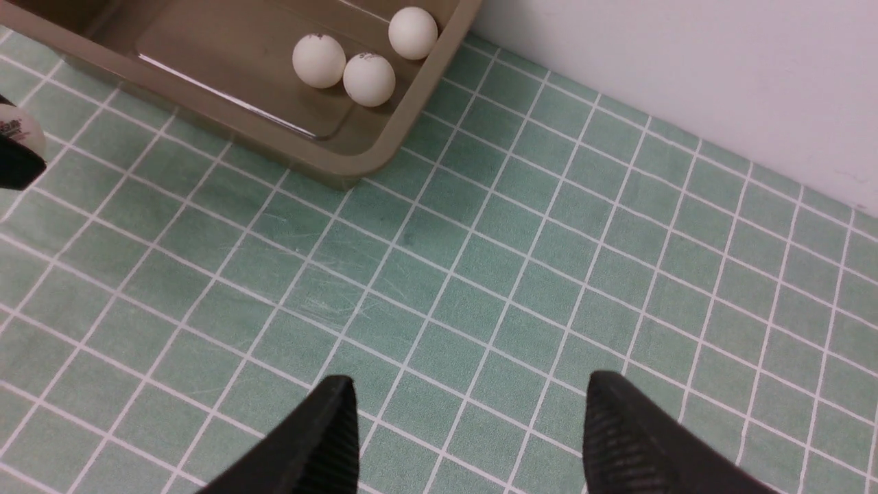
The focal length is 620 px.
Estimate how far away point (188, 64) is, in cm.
48.6
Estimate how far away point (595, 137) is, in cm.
52.4
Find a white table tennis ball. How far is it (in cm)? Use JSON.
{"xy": [318, 53], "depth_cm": 46.3}
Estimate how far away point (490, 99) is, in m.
0.521
